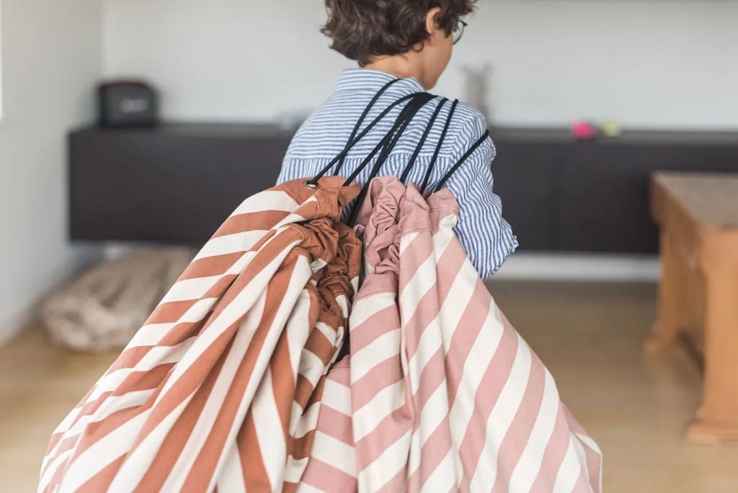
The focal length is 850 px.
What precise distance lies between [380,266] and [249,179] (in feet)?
7.85

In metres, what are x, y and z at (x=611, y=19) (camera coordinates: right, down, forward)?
(1.08, -1.02, 3.79)

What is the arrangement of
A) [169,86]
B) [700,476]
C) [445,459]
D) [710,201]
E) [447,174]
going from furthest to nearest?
[169,86], [710,201], [700,476], [447,174], [445,459]

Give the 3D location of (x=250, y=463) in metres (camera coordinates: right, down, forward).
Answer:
(-0.14, 0.26, 1.03)

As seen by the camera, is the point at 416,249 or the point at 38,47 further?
the point at 38,47

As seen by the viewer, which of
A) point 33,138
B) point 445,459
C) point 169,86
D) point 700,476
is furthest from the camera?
point 169,86

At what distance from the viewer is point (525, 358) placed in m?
1.15

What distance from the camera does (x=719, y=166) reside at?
3.44m

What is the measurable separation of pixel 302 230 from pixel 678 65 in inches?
124

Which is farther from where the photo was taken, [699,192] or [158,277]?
[158,277]

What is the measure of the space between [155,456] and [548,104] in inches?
126

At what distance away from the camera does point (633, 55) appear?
12.5 ft

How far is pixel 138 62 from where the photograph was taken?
392cm

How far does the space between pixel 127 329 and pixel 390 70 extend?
1.86 metres

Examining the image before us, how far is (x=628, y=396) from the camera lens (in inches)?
106

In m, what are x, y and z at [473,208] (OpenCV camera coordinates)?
(0.16, -0.06, 1.28)

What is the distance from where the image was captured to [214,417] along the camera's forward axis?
102 centimetres

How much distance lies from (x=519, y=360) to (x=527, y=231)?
243 cm

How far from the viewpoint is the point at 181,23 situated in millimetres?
3881

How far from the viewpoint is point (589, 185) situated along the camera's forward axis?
137 inches

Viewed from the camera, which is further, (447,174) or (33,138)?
(33,138)

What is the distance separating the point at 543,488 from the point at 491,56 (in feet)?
9.82

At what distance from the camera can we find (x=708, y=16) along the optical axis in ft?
12.3
